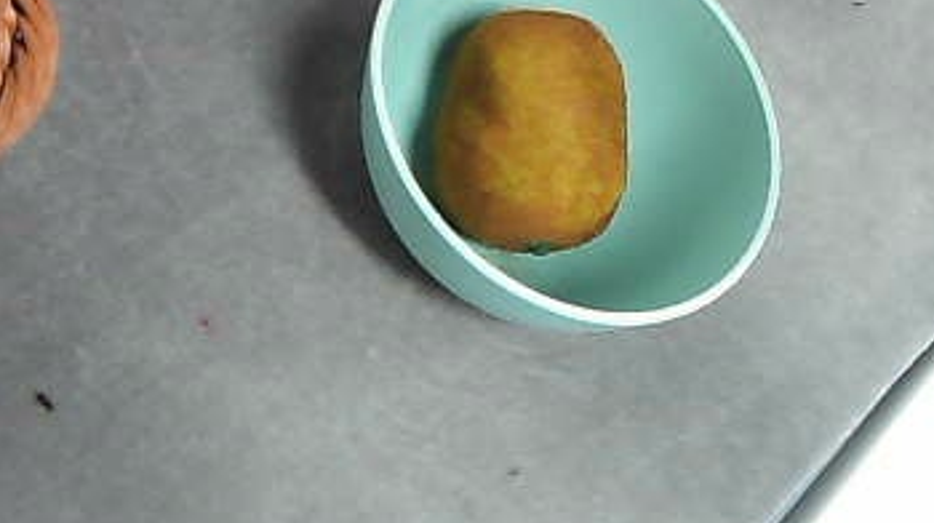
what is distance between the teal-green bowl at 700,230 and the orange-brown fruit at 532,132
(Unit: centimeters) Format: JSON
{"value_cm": 5.8}
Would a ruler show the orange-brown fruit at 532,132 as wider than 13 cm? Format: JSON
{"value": false}
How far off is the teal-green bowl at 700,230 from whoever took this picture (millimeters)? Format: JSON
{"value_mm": 343}
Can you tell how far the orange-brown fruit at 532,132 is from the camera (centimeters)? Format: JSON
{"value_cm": 32.2}
